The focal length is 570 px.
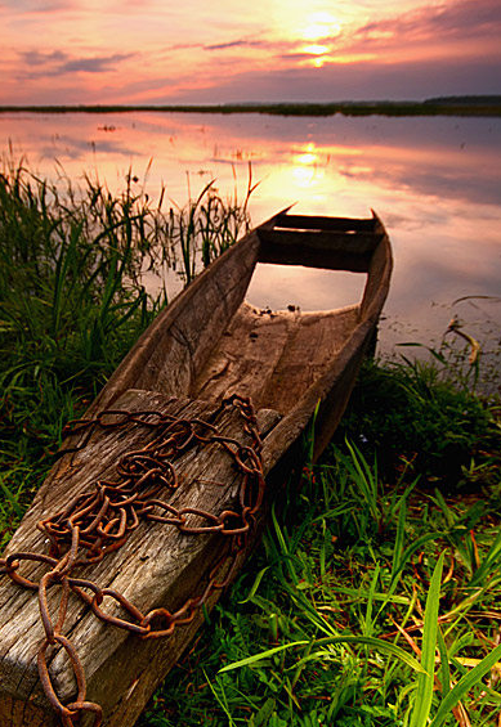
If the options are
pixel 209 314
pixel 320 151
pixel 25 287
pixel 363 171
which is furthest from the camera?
pixel 320 151

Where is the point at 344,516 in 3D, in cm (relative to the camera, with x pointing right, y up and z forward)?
(41, -68, 249)

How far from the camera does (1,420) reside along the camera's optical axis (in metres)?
2.97

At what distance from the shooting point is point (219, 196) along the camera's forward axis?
649 cm

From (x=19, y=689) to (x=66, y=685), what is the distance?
8 centimetres

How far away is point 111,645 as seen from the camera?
3.47 feet

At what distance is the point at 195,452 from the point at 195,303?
6.03 ft

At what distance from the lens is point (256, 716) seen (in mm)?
1628

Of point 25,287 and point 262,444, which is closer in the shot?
point 262,444

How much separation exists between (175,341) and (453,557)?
1677 mm

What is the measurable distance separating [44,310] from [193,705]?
2924 mm

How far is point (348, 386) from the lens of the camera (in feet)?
9.44

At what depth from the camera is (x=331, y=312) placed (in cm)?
438

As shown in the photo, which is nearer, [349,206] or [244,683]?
[244,683]

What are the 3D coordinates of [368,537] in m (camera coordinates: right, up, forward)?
(0.51, -0.75, 2.43)

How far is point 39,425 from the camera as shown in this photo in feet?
9.52

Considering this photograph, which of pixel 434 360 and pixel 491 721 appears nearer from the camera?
pixel 491 721

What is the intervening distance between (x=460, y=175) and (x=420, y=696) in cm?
1396

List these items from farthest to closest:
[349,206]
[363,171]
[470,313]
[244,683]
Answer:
[363,171], [349,206], [470,313], [244,683]

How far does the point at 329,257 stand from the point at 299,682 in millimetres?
3759

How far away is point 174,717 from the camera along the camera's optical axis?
166cm

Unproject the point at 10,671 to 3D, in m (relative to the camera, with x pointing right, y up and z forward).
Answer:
(-0.43, -0.55, 0.97)

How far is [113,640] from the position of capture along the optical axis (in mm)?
1067
